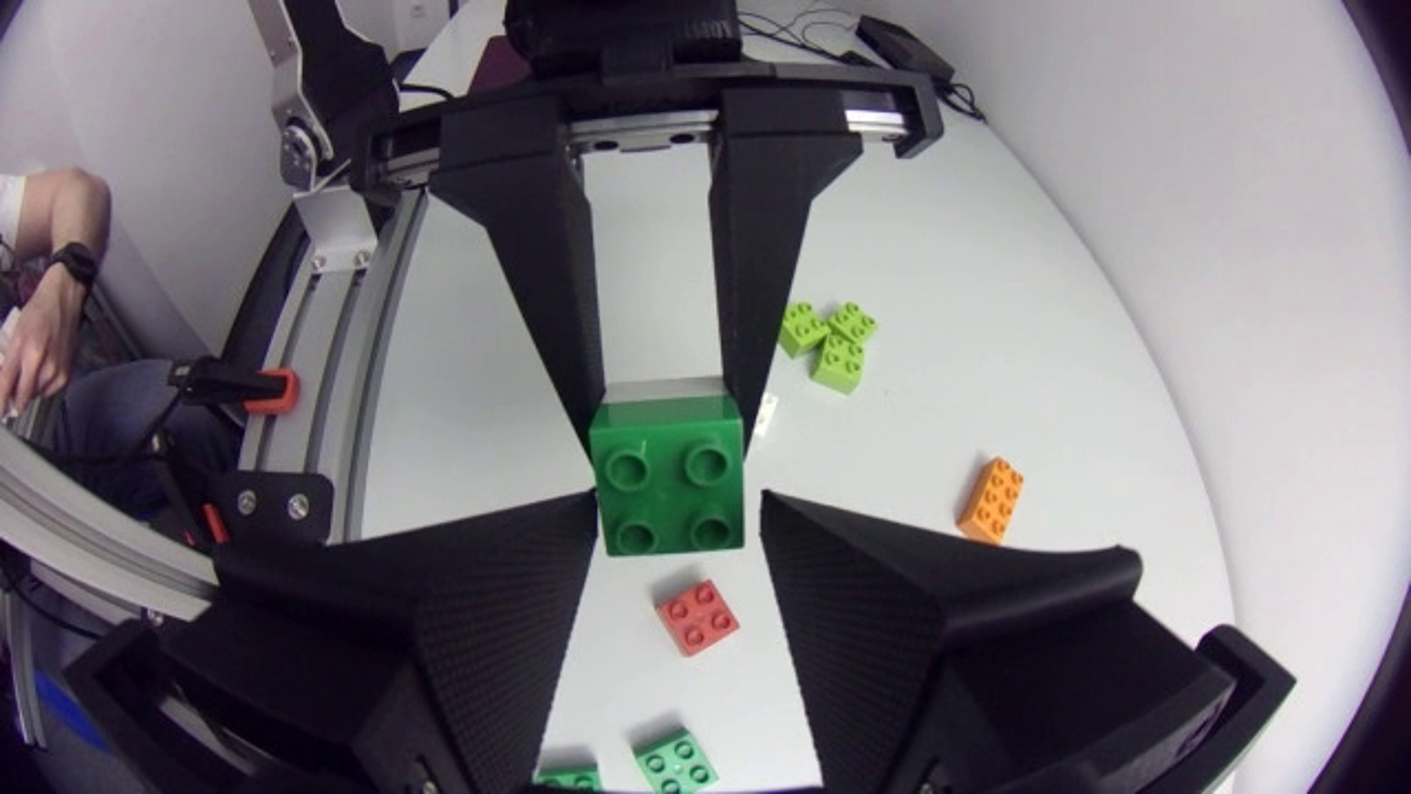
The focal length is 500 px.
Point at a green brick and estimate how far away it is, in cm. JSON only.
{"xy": [669, 479], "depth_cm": 13.3}
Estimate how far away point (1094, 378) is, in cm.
41.5
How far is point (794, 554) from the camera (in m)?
0.104
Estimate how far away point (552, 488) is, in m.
0.279
